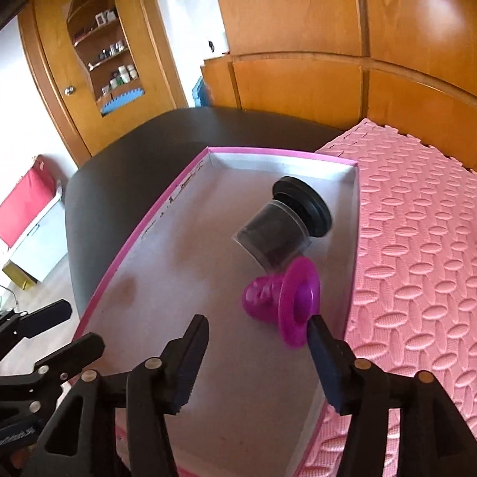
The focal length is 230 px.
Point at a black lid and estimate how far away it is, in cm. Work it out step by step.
Pixel: (290, 191)
Endpoints: (279, 179), (329, 229)
Size in the image = √((329 − 279)² + (229 − 179)²) = 71 px
True size ≈ 5.1 cm
Distance from the camera = focal length × true size ÷ size in the image = 230 × 5.1 ÷ 71 = 16.5 cm
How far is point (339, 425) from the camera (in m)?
0.113
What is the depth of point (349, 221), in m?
0.201
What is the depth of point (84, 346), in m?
0.103
